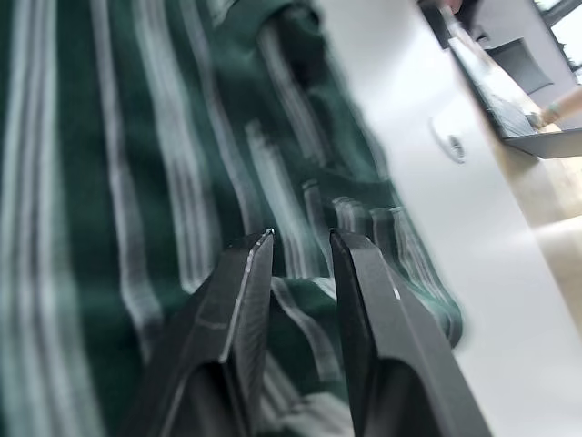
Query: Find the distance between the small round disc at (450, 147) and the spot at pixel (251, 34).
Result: around 26.5 cm
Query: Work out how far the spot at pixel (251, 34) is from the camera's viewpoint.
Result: around 16.9 cm
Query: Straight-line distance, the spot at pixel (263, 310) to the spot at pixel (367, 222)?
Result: around 12.0 cm
